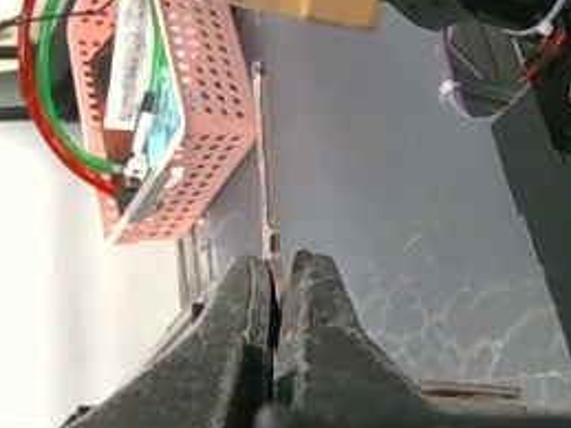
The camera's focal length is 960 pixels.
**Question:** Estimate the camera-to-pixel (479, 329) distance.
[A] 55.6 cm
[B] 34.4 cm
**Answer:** A

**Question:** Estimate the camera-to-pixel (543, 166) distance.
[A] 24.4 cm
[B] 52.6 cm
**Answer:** B

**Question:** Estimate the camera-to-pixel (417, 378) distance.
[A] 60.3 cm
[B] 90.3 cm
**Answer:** A

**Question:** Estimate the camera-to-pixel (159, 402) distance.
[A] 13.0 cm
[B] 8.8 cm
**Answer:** B

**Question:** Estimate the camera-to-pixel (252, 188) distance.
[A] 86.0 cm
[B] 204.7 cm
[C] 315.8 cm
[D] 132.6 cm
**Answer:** A

